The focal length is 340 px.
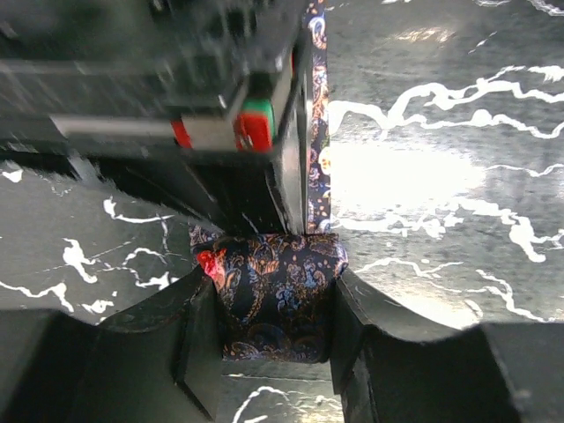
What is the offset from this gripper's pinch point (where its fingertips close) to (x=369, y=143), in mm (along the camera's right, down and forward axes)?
(41, -52, 7)

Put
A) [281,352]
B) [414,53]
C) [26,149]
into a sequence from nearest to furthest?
[26,149]
[281,352]
[414,53]

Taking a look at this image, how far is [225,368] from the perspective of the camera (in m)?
0.056

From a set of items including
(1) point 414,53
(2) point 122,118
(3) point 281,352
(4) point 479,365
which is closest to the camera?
(4) point 479,365

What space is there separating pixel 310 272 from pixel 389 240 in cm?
6.5

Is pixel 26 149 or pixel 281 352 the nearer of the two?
pixel 26 149

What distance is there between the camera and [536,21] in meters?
0.150

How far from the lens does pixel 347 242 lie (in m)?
0.160

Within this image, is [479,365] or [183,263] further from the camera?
[183,263]

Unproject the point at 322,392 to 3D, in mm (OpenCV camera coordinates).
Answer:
(7, 33, 64)

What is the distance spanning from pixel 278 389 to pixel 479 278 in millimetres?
110

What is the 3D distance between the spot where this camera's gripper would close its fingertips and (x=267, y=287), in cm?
4.4

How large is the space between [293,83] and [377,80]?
8.5 cm

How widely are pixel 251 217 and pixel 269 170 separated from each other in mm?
41

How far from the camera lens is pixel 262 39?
0.225 feet

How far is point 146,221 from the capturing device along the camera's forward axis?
0.160 metres

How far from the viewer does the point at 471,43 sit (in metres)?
0.152

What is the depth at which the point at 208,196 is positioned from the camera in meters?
0.107

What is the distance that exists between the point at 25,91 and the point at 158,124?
2.3 cm

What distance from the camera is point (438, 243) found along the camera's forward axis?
0.522 feet

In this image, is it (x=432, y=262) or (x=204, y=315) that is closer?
(x=204, y=315)

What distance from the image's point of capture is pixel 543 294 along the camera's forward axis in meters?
0.160

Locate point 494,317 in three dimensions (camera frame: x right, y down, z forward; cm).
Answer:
(10.0, 4.9, 16.1)

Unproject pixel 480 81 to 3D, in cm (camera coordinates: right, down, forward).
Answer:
(8.9, -6.0, 15.3)

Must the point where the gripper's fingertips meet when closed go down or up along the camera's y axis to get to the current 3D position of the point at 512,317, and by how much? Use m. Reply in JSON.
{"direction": "down", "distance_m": 0.030}

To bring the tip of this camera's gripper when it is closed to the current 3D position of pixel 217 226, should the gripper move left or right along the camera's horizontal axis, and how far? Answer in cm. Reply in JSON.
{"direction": "left", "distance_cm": 2.2}

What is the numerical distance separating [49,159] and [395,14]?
0.148 meters
